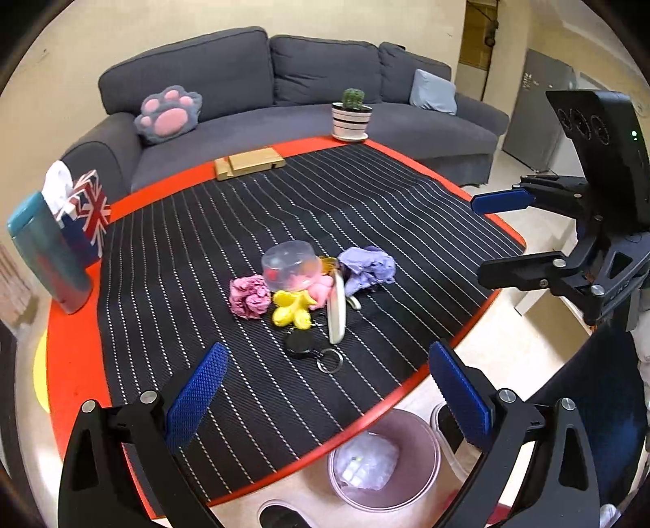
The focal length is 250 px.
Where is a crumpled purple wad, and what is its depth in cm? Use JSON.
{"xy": [367, 269], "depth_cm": 22.5}
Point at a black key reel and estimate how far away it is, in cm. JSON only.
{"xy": [299, 344], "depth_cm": 19.7}
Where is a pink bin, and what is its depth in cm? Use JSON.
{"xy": [383, 459], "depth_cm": 46.3}
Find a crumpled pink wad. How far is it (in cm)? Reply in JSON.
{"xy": [248, 295], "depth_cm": 20.2}
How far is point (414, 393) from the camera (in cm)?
62.0
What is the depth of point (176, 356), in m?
0.187
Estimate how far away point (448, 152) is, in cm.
105.5
